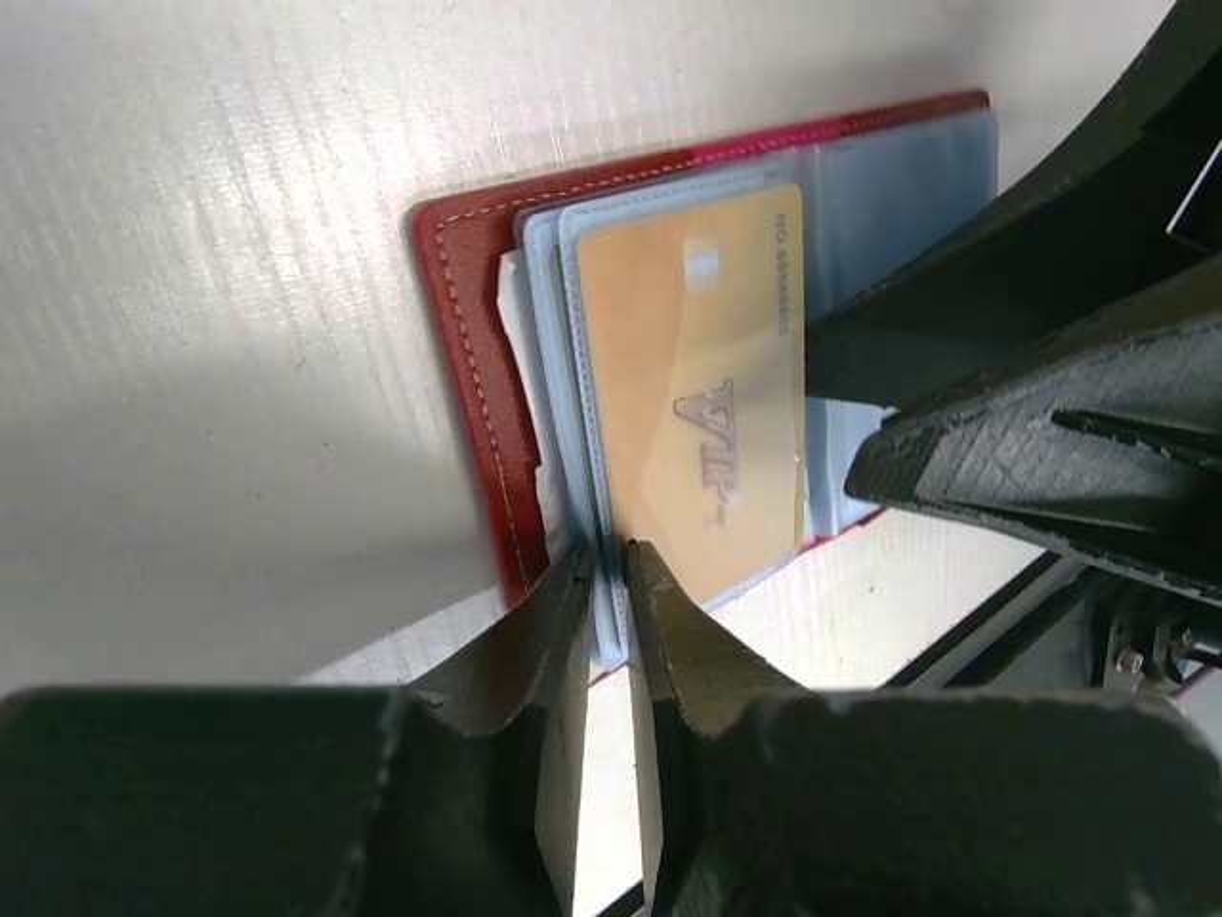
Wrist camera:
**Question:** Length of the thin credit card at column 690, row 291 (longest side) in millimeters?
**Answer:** 82 millimetres

